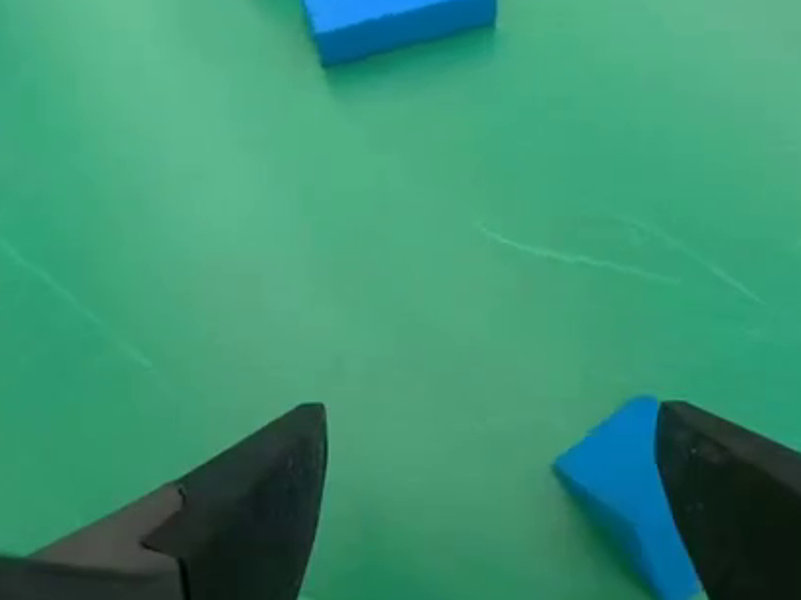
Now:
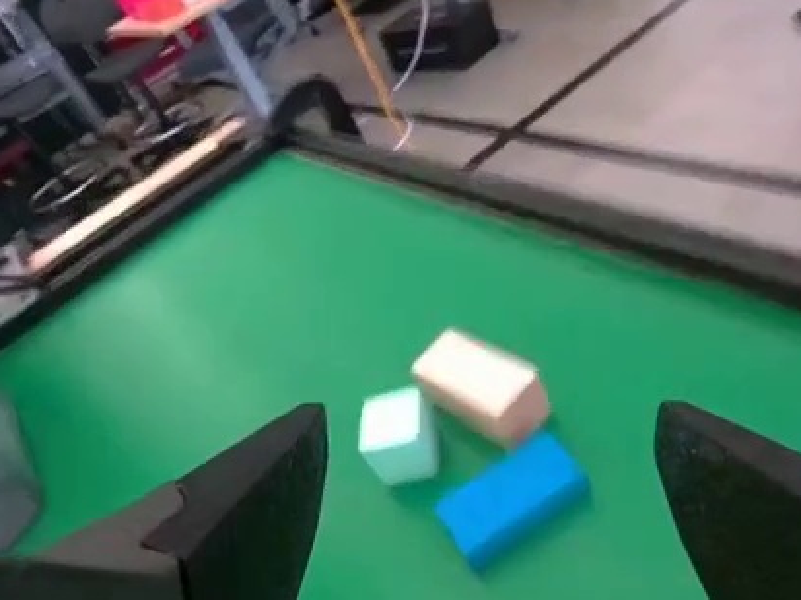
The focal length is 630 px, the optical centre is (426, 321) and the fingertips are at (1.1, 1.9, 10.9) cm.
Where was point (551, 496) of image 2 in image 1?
[445, 3]
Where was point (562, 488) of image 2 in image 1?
out of view
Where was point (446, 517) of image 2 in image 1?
out of view
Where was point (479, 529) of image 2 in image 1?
[341, 16]
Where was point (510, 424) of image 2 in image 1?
out of view
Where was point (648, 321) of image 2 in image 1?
out of view
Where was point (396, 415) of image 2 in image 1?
out of view
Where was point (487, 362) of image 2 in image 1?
out of view
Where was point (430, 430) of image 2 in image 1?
out of view
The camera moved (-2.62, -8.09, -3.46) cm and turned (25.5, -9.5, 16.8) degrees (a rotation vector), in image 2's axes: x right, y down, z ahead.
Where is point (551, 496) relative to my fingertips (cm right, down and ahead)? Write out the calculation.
Match in image 1: (445, 3)
Lens distortion: small
Corrected for the turn = (445, 3) rotated by (-25.5, 9.5, -16.8) degrees = (498, 295)
Shift in y = 295 - 496 = -201 px
Pixels from centre = 295 - 321 = -26 px
Depth = (focal length * move down - pixels from centre * move ahead) / shift = (630 * (-8.09) - (-26) * (-3.46)) / (-201) = (-5096.7 - 89.96) / (-201) = -5186.66 / (-201) = 25.8 cm
Right of the camera = (x - centre x) * depth / focal length = (551 - 426) * 25.8 / 630 = 5.1 cm
Down from the camera = (y - centre y) * depth / focal length = (496 - 321) * 25.8 / 630 = 7.2 cm
From the fingertips = (right, down, depth) - fingertips = (5.1, 7.2, 25.8) - (1.1, 1.9, 10.9) = (4.0, 5.3, 14.9) cm
Between the fingers? no
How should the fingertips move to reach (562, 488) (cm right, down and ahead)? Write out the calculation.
Match in image 1: out of view, so can't triangulate
Depth by eye ≈ 25.7 cm
Right of the camera = (x - centre x) * depth / focal length = (562 - 426) * 25.7 / 630 = 5.5 cm
Down from the camera = (y - centre y) * depth / focal length = (488 - 321) * 25.7 / 630 = 6.8 cm
From the fingertips = (right, down, depth) - fingertips = (5.5, 6.8, 25.7) - (1.1, 1.9, 10.9) = (4.4, 4.9, 14.8) cm
Between the fingers? no
